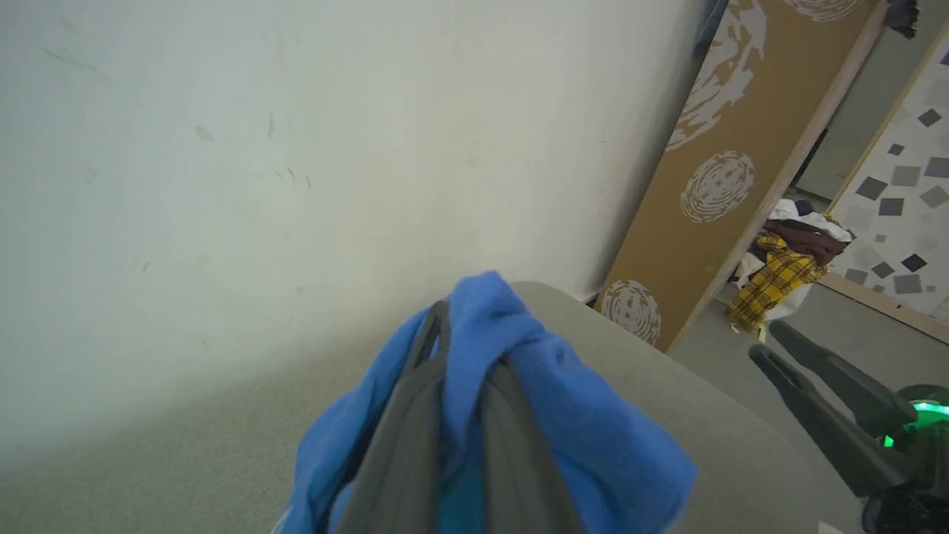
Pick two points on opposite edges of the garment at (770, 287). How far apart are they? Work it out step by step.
Real size: about 29.2 cm
Edges: (746, 328), (793, 250)
Size in pixels = sqrt((793 - 746)^2 + (328 - 250)^2) = 91 px
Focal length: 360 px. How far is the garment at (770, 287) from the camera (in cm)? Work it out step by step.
Depth = focal length * real size / size in pixels = 360 * 29.2 / 91 = 115.5 cm
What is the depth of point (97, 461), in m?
0.309
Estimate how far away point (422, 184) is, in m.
0.538
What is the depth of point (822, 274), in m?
1.108
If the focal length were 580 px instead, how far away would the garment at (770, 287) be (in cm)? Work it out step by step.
Depth = focal length * real size / size in pixels = 580 * 29.2 / 91 = 186.1 cm
